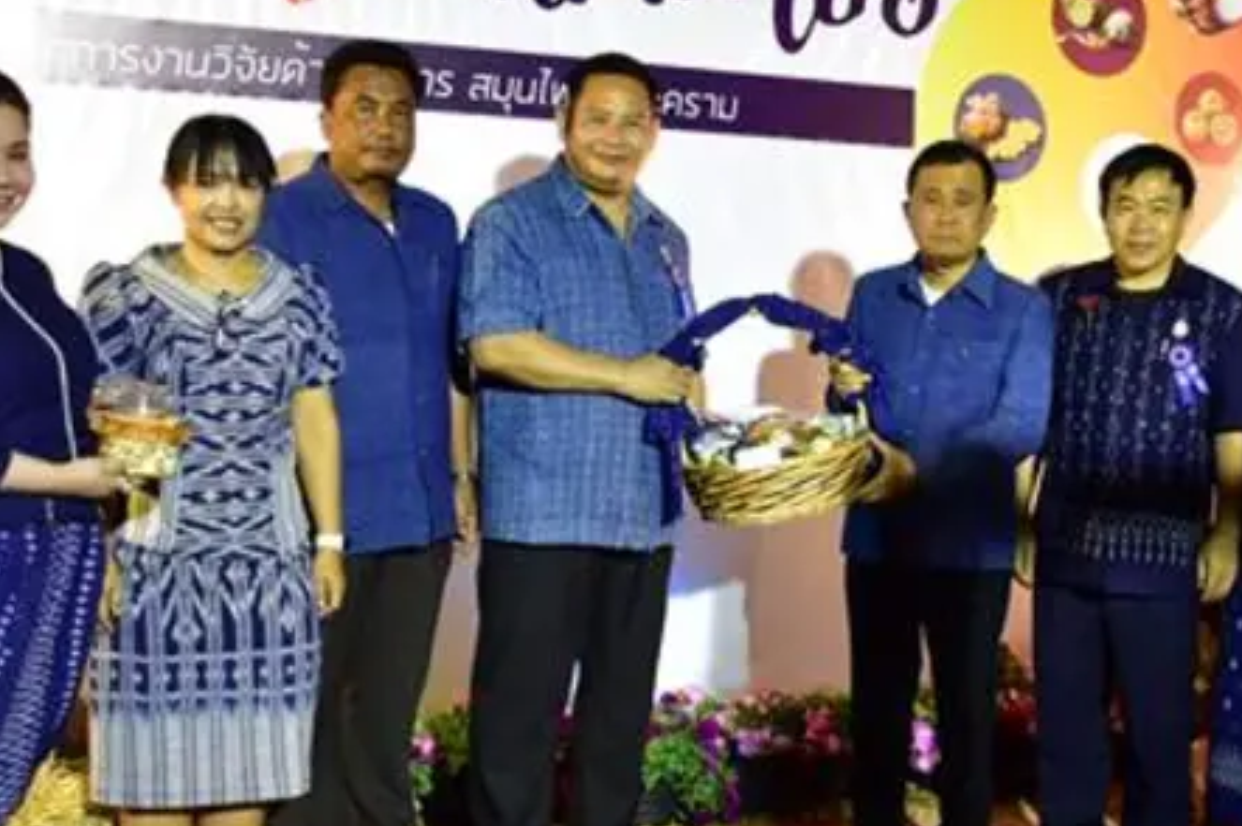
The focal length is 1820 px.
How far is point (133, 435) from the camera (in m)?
2.610
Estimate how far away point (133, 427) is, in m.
2.610
